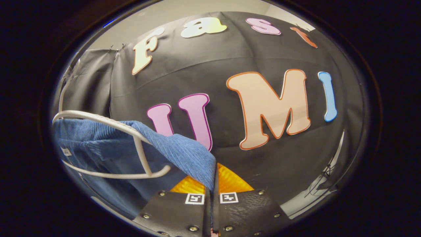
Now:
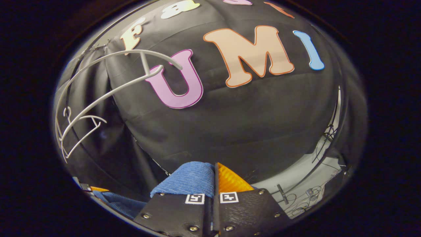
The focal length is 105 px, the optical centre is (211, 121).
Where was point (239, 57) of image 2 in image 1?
[261, 115]
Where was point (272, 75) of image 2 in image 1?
[288, 135]
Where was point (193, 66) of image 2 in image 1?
[206, 118]
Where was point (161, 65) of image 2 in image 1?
[168, 105]
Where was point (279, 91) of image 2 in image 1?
[291, 150]
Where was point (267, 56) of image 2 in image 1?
[289, 114]
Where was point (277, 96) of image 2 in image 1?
[287, 155]
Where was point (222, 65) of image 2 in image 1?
[240, 123]
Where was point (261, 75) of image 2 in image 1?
[278, 136]
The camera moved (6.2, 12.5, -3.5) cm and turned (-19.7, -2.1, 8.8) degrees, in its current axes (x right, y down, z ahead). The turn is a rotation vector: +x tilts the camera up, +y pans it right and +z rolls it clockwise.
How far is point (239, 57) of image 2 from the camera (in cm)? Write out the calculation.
Same point in image 1: (261, 115)
Lens distortion: too large to triangulate
Estimated depth ≈ 34.1 cm
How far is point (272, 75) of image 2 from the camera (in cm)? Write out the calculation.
Same point in image 1: (288, 135)
Lens distortion: too large to triangulate
Estimated depth ≈ 36.7 cm
